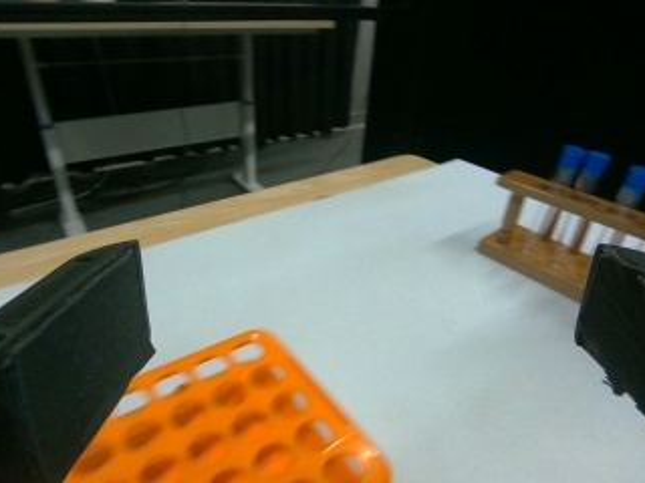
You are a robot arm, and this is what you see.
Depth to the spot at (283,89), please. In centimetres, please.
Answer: around 238 centimetres
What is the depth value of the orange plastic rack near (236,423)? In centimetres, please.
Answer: around 22 centimetres
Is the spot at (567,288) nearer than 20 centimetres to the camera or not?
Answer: no
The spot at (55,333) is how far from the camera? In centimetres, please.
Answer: around 6 centimetres
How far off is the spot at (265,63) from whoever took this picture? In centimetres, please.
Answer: around 224 centimetres
